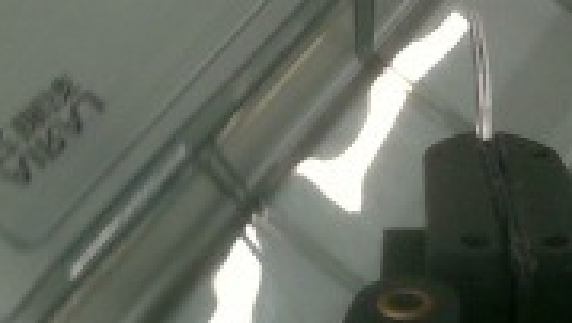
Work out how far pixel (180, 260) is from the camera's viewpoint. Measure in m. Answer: 0.171
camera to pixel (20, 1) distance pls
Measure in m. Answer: 0.189
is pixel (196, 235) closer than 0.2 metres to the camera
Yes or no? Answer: yes
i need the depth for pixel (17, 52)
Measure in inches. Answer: 7.3
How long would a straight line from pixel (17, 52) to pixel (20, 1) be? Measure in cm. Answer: 1.4
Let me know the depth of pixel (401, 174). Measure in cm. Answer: 17.0
